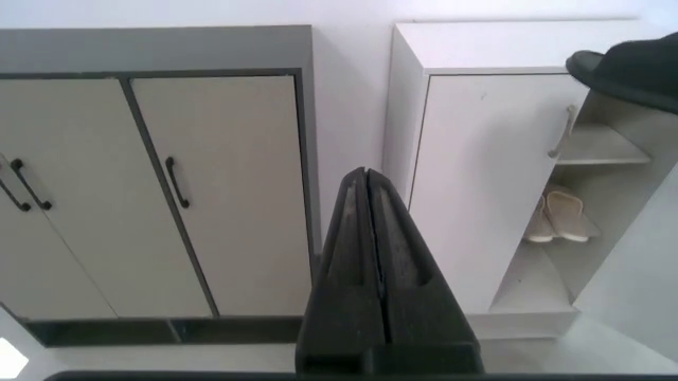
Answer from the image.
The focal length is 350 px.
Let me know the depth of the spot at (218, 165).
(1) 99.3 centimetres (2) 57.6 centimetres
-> (2) 57.6 centimetres
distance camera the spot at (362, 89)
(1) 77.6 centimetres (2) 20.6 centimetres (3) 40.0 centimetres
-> (1) 77.6 centimetres
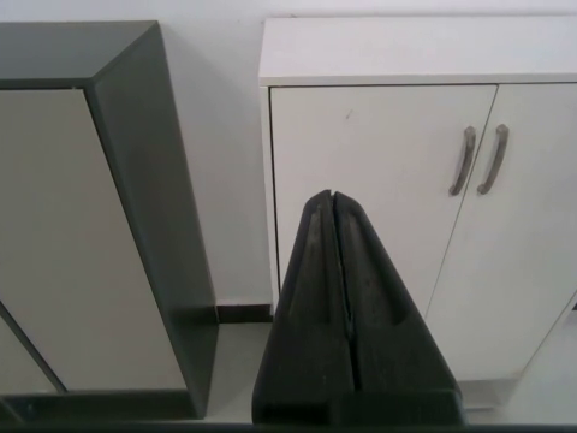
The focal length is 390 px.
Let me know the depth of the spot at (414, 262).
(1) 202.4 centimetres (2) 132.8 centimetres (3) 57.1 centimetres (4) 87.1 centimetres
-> (3) 57.1 centimetres
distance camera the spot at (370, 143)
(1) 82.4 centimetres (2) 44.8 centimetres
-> (2) 44.8 centimetres
